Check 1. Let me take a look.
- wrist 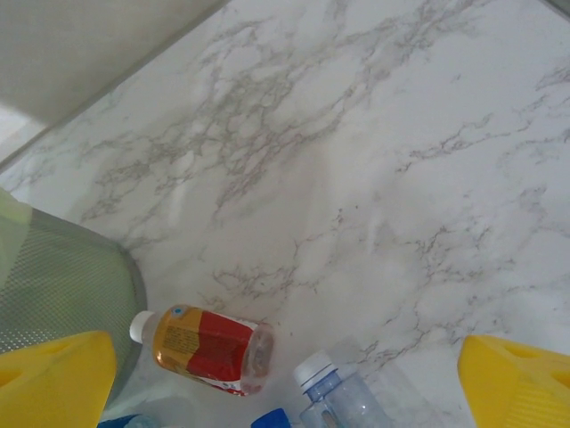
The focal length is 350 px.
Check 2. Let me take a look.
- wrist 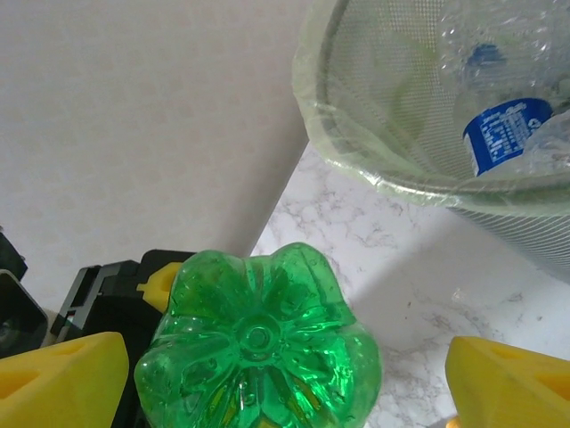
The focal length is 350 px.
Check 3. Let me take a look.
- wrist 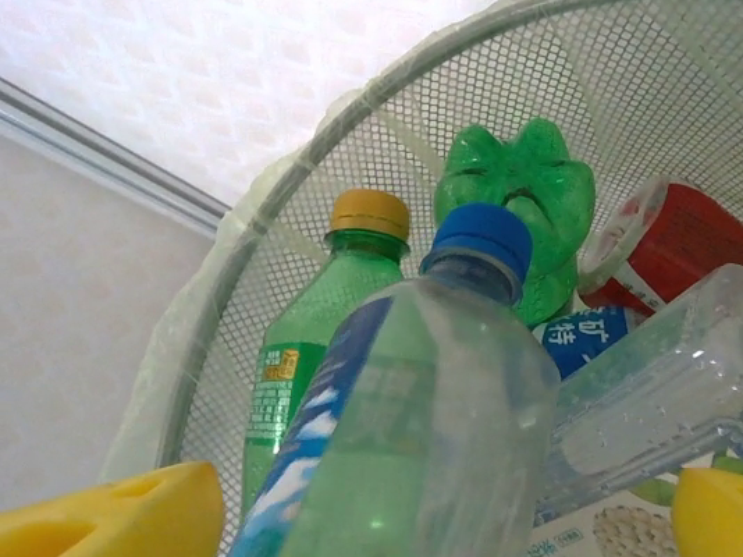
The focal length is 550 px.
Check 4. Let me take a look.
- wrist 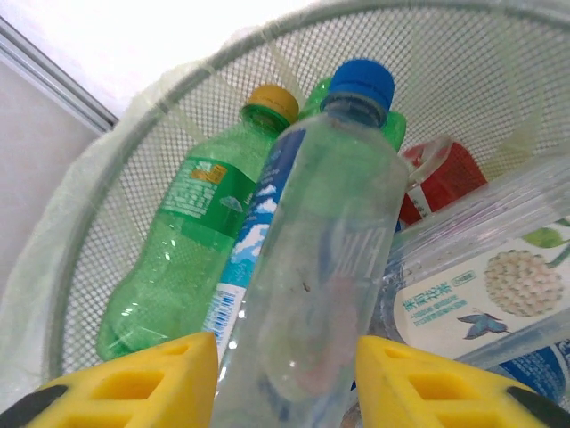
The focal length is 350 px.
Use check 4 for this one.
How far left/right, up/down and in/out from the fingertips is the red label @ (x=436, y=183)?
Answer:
The move that takes the tool tip to the red label @ (x=436, y=183), in its own frame, is 8.7cm right, 0.5cm up and 12.5cm forward.
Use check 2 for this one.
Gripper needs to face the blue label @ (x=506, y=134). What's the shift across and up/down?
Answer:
Pointing the fingers straight at the blue label @ (x=506, y=134) calls for a shift of 14.3cm right and 2.6cm up.
